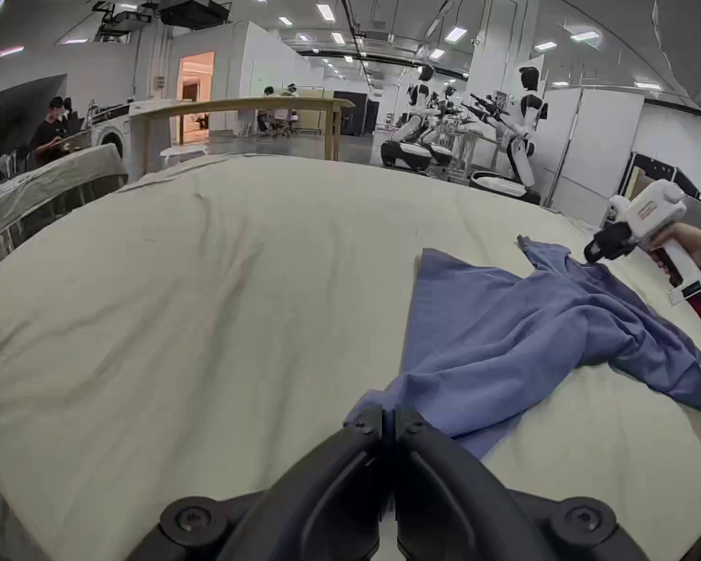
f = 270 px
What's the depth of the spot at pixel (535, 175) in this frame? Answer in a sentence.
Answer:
The spot at pixel (535, 175) has a depth from the camera of 3054 mm.
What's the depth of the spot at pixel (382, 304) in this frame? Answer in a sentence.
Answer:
The spot at pixel (382, 304) has a depth from the camera of 262 mm.
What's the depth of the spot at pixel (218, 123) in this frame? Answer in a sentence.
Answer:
The spot at pixel (218, 123) has a depth from the camera of 5526 mm.
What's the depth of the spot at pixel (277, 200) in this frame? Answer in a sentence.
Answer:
The spot at pixel (277, 200) has a depth from the camera of 509 mm.
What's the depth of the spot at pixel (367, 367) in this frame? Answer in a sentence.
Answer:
The spot at pixel (367, 367) has a depth from the camera of 195 mm.
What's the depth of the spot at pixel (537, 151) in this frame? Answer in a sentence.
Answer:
The spot at pixel (537, 151) has a depth from the camera of 2960 mm.
